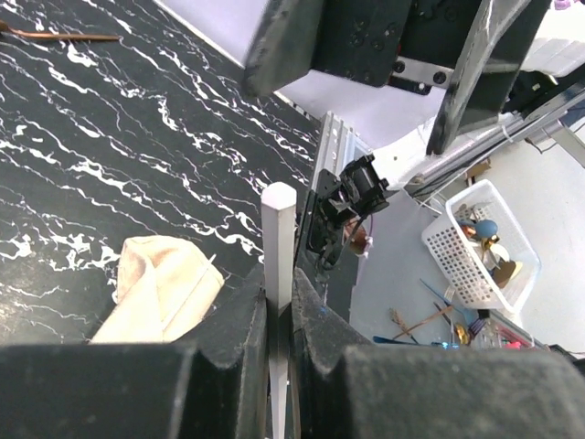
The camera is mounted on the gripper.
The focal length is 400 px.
- How far into the scene is the napkin at (161, 288), counting from the camera, in millimetres?
- 429 millimeters
- Which one is less deep in the scene, the surface at (399, 24) or the surface at (12, 92)?
- The surface at (399, 24)
- Need to know the nearer one: the surface at (398, 102) or the surface at (532, 101).
- The surface at (532, 101)
- If you stretched a string from the napkin at (161, 288) straight to the copper spoon at (15, 33), how long would it be, in millimetres?
- 396 millimeters
- What is the direct line distance between the surface at (95, 181) and the surface at (532, 101), in millimetres?
- 542 millimeters
- Depth reading at the copper spoon at (15, 33), in millimetres?
- 507 millimeters
- If I'm looking through this camera, how far away is the surface at (95, 181), in millimetres?
- 481 millimeters
